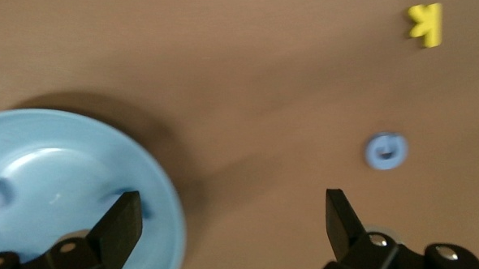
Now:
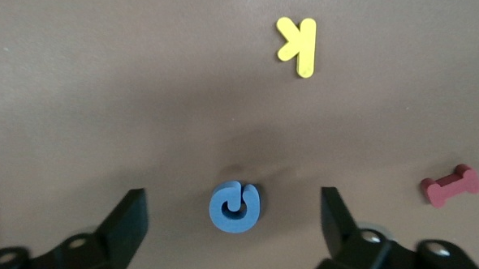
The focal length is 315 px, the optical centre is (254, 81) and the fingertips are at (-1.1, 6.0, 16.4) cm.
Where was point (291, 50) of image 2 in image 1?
[419, 30]
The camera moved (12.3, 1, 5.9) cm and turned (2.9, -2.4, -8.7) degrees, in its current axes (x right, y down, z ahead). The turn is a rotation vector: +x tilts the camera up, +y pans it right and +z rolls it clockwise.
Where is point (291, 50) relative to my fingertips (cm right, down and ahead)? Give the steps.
Match in image 1: (419, 30)
Lens distortion: small
Without the rotation = (419, 30) rotated by (-2.9, 2.4, 8.7) degrees = (440, 72)
Shift in x = 440 − 291 = 149 px
Pixels from centre = 440 − 254 = 186 px
Depth = (focal length × move right − pixels from centre × move ahead) ÷ shift = (315 × 12.3 − 186 × 5.9) ÷ 149 = (3874.5 − 1097.4) ÷ 149 = 2777.1 ÷ 149 = 18.6 cm
Right of the camera = (x − centre x) × depth ÷ focal length = (291 − 254) × 18.6 ÷ 315 = 2.2 cm
Down from the camera = (y − centre y) × depth ÷ focal length = (50 − 81) × 18.6 ÷ 315 = -1.8 cm
Offset = (right, down, depth) − fingertips = (2.2, -1.8, 18.6) − (-1.1, 6.0, 16.4) = (3.3, -7.8, 2.2) cm
Is that point where the fingertips would close? no
